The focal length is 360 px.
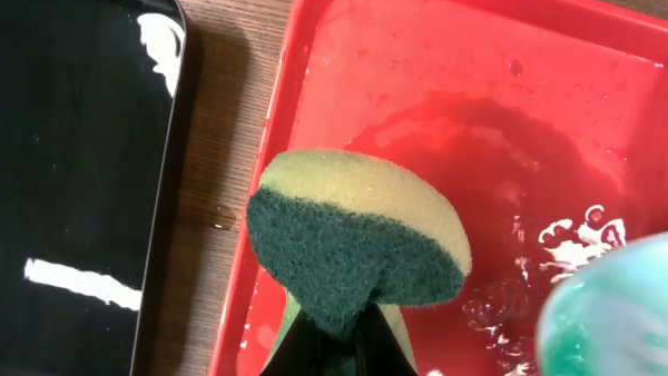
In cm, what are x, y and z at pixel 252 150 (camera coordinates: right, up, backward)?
(-4.7, 2.1, -20.7)

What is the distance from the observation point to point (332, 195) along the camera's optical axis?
0.070 m

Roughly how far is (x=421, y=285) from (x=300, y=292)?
0.025 metres

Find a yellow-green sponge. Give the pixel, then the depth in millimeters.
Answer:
(359, 240), 69 millimeters

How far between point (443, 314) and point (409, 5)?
0.182 metres

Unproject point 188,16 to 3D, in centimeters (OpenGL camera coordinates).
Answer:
(-7.8, 9.3, -19.5)

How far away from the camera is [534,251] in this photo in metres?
0.215

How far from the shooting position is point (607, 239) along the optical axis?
0.214 m

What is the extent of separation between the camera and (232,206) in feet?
0.699

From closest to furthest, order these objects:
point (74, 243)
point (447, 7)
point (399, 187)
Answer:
point (399, 187)
point (447, 7)
point (74, 243)

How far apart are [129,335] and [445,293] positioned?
22.2 cm

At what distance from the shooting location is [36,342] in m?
0.226

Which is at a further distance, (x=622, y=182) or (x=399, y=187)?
(x=622, y=182)

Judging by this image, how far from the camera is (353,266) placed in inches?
2.76

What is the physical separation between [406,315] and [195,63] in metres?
0.192

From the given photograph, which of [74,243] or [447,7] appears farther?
[74,243]

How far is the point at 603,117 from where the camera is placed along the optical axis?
0.201 m

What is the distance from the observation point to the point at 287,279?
0.241 feet
